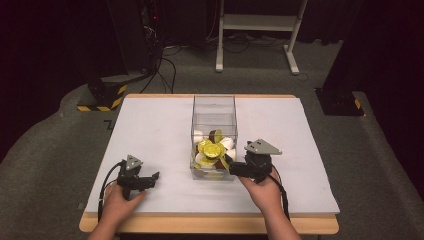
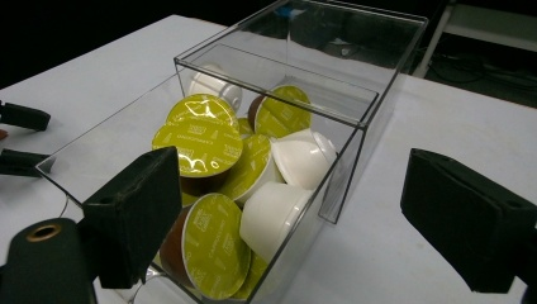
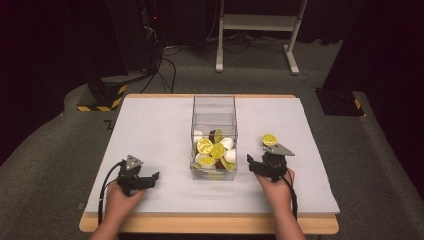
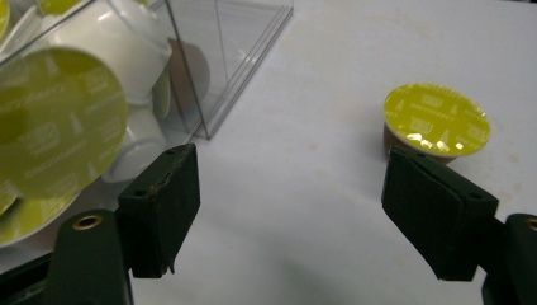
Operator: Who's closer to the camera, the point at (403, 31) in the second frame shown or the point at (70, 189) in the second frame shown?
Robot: the point at (70, 189) in the second frame shown
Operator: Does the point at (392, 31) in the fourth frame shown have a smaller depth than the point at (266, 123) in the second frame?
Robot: no
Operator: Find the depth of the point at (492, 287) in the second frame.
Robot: roughly 0.066 meters
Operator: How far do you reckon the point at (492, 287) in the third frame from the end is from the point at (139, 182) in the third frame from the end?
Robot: roughly 0.090 meters
